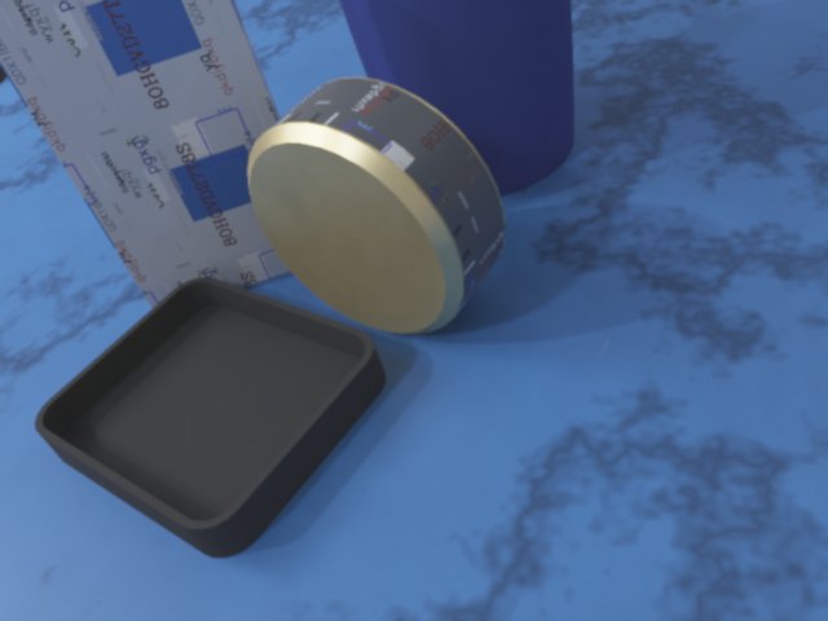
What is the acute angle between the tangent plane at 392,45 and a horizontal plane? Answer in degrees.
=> 88 degrees
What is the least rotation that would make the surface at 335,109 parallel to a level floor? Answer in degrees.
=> 4 degrees
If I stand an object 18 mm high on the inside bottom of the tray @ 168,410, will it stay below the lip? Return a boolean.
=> false
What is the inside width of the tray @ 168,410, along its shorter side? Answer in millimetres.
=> 78 mm
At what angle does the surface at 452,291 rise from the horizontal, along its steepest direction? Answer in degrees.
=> 79 degrees
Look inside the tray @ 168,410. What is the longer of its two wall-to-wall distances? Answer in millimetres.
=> 94 mm
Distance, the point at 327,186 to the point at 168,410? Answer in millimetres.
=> 102 mm
